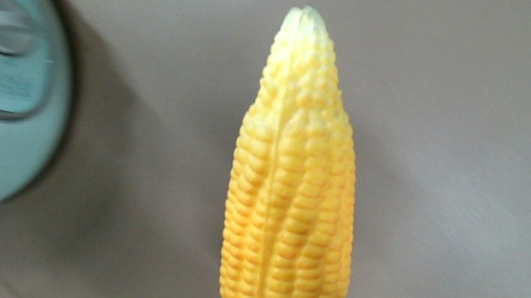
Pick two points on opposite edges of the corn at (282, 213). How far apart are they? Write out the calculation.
Real size ~ 3.9 cm
Edges: (225, 209), (352, 218)
Size in pixels = sqrt((352 - 225)**2 + (218 - 209)**2) = 127 px
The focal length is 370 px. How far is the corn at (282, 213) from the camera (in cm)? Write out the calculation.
Depth = focal length * real size / size in pixels = 370 * 3.9 / 127 = 11.4 cm
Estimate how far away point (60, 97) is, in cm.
31.4
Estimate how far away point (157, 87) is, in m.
0.321
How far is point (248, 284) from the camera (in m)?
0.112
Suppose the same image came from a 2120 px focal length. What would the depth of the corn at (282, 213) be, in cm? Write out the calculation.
Depth = focal length * real size / size in pixels = 2120 * 3.9 / 127 = 65.1 cm
